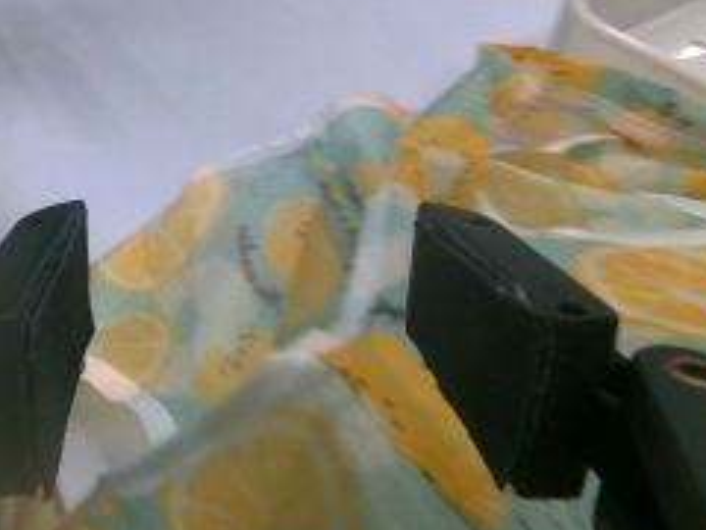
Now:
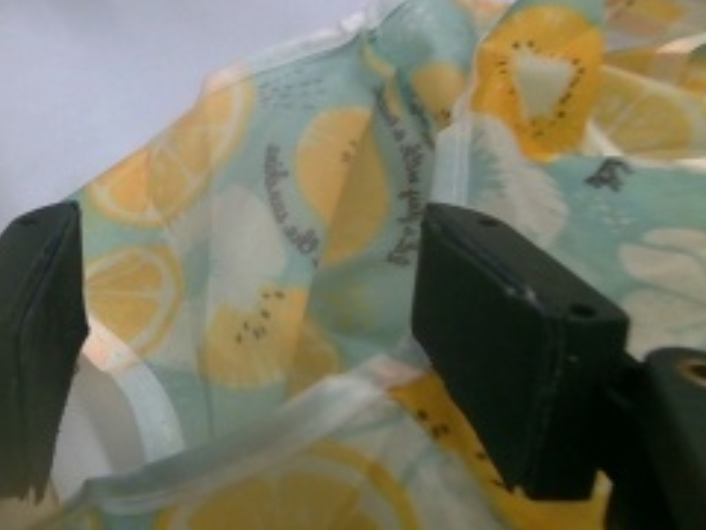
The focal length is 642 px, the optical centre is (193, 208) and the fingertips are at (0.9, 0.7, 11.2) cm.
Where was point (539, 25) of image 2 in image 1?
[440, 128]
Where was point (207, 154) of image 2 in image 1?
[191, 232]
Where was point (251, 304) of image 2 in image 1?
[231, 344]
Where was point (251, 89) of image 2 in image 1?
[225, 182]
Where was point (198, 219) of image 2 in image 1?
[186, 283]
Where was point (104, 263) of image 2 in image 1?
[110, 323]
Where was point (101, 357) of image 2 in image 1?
[112, 391]
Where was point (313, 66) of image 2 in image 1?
[273, 165]
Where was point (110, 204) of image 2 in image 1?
[114, 276]
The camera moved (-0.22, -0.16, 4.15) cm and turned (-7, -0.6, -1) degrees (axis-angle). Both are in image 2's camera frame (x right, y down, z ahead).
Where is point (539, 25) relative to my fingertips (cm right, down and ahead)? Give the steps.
In image 1: (440, 128)
Lens distortion: small
Corrected for the turn = (440, 128) rotated by (7, 0.6, 1) degrees = (456, 51)
Shift in x = 456 − 539 = -83 px
Pixels from centre = 456 − 193 = 263 px
Depth = (focal length × move right − pixels from centre × move ahead) ÷ shift = (642 × (-0.22) − 263 × 4.15) ÷ (-83) = (-141.24 − 1091.45) ÷ (-83) = -1232.69 ÷ (-83) = 14.9 cm
Right of the camera = (x − centre x) × depth ÷ focal length = (539 − 193) × 14.9 ÷ 642 = 8.0 cm
Down from the camera = (y − centre y) × depth ÷ focal length = (25 − 208) × 14.9 ÷ 642 = -4.2 cm
From the fingertips = (right, down, depth) − fingertips = (8.0, -4.2, 14.9) − (0.9, 0.7, 11.2) = (7.1, -4.9, 3.7) cm
Between the fingers? no
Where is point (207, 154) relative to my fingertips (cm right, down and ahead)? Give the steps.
In image 1: (191, 232)
Lens distortion: small
Corrected for the turn = (191, 232) rotated by (7, 0.6, 1) degrees = (198, 153)
Shift in x = 198 − 207 = -9 px, too small to triangulate
Estimated depth ≈ 16.8 cm
Right of the camera = (x − centre x) × depth ÷ focal length = (207 − 193) × 16.8 ÷ 642 = 0.4 cm
Down from the camera = (y − centre y) × depth ÷ focal length = (154 − 208) × 16.8 ÷ 642 = -1.4 cm
From the fingertips = (right, down, depth) − fingertips = (0.4, -1.4, 16.8) − (0.9, 0.7, 11.2) = (-0.5, -2.1, 5.6) cm
Between the fingers? no
